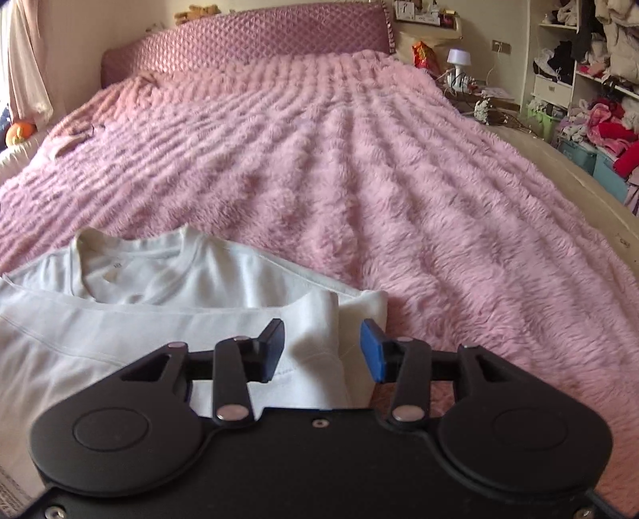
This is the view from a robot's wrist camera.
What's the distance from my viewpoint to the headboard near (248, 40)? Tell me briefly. The distance between the lens and the headboard near (248, 40) is 1382 millimeters.
